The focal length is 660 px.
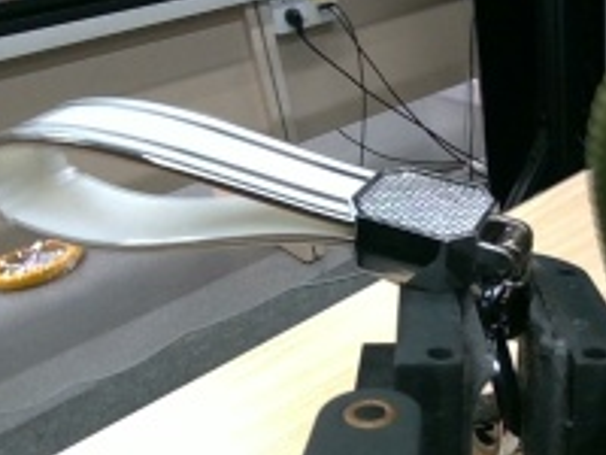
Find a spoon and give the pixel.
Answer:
(174,177)

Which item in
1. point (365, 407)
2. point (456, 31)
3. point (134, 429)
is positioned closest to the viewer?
point (365, 407)

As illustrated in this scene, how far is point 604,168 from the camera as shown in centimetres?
8.5

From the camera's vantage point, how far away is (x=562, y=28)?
1372mm

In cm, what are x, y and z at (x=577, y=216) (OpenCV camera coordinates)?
(19.7, -0.8, 44.9)

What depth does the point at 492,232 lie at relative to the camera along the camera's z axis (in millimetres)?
108

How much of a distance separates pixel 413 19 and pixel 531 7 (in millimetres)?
416

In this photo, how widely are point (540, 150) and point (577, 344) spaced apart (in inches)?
62.69

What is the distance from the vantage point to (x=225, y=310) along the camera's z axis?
1707mm

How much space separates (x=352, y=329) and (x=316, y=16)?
1390mm

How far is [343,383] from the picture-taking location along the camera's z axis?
1.136ft

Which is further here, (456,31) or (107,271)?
(107,271)

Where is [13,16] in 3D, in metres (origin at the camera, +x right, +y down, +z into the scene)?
(-0.433, -0.322, 1.133)

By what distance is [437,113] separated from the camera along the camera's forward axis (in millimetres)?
1984

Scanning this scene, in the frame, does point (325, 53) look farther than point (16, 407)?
Yes

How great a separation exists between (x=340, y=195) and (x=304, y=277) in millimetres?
1671

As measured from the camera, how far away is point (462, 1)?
71.64 inches

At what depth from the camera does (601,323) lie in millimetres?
81
